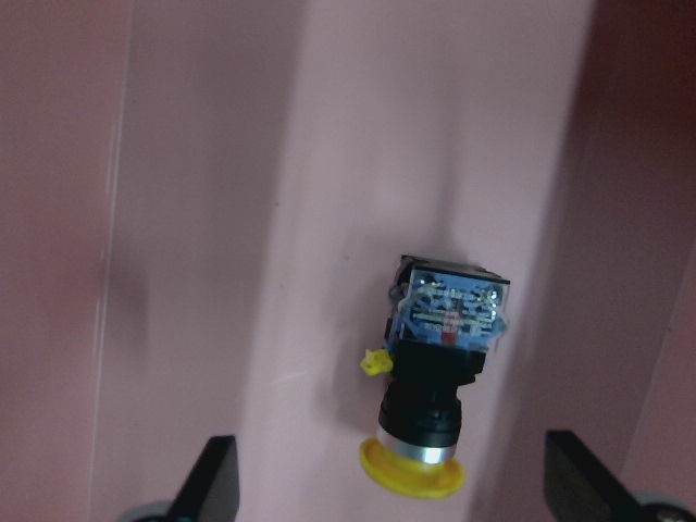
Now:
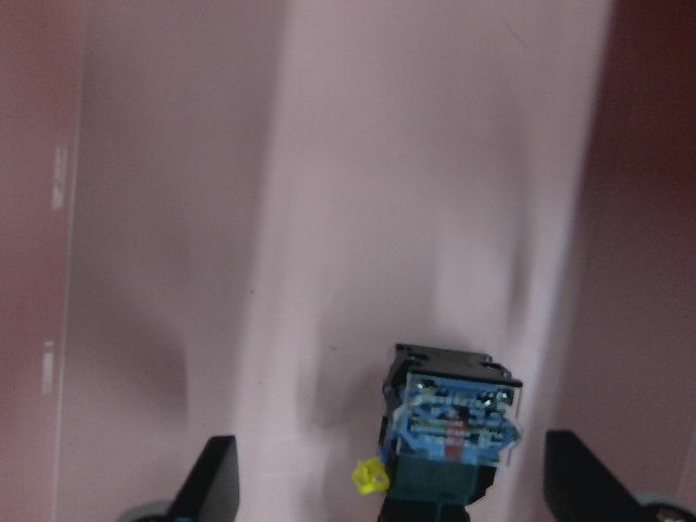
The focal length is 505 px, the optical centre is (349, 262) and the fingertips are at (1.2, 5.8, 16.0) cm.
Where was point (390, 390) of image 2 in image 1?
[396, 292]
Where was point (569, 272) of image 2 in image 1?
[556, 197]
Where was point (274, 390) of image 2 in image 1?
[294, 295]
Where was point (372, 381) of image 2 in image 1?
[380, 288]
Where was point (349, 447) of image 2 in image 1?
[358, 345]
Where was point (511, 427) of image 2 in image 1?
[499, 319]
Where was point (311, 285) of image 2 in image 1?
[329, 201]
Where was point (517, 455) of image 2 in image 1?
[503, 344]
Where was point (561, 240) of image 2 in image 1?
[551, 169]
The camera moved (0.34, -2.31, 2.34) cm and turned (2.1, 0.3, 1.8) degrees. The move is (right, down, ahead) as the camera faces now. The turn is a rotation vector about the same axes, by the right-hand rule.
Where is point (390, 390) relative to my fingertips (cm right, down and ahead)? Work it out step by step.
In image 1: (396, 292)
Lens distortion: small
With the camera's turn undone = (396, 292) rotated by (-2.1, -0.3, -1.8) degrees = (395, 309)
Parallax in y = 309 − 390 = -81 px
Pixels from centre = 309 − 262 = 47 px
Depth = (focal length × move down − pixels from centre × move ahead) / parallax = (505 × (-2.31) − 47 × 2.34) / (-81) = (-1166.55 − 109.98) / (-81) = -1276.53 / (-81) = 15.8 cm
Right of the camera = (x − centre x) × depth / focal length = (390 − 349) × 15.8 / 505 = 1.3 cm
Down from the camera = (y − centre y) × depth / focal length = (390 − 262) × 15.8 / 505 = 4.0 cm
Offset = (right, down, depth) − fingertips = (1.3, 4.0, 15.8) − (1.2, 5.8, 16.0) = (0.1, -1.8, -0.2) cm
Between the fingers? maybe
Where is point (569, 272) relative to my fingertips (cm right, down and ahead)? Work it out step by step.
In image 1: (556, 197)
Lens distortion: small
With the camera's turn undone = (556, 197) rotated by (-2.1, -0.3, -1.8) degrees = (550, 209)
Parallax in y = 209 − 272 = -63 px
Pixels from centre = 209 − 262 = -53 px
Depth = (focal length × move down − pixels from centre × move ahead) / parallax = (505 × (-2.31) − (-53) × 2.34) / (-63) = (-1166.55 − (-124.02)) / (-63) = -1042.53 / (-63) = 16.5 cm
Right of the camera = (x − centre x) × depth / focal length = (569 − 349) × 16.5 / 505 = 7.2 cm
Down from the camera = (y − centre y) × depth / focal length = (272 − 262) × 16.5 / 505 = 0.3 cm
Offset = (right, down, depth) − fingertips = (7.2, 0.3, 16.5) − (1.2, 5.8, 16.0) = (6.0, -5.5, 0.5) cm
Between the fingers? no
